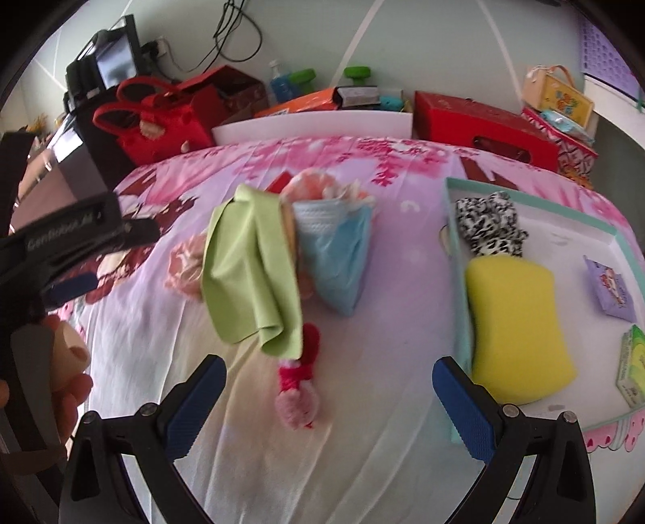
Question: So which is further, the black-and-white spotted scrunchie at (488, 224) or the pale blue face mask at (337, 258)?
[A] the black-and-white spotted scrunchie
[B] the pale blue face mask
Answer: A

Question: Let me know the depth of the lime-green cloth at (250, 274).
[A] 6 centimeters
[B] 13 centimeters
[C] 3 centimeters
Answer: B

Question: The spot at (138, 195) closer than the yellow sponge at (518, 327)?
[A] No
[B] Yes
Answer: A

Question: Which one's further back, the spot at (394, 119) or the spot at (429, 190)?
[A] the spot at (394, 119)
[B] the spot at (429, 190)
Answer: A

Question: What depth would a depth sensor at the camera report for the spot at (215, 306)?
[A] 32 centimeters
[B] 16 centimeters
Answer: B

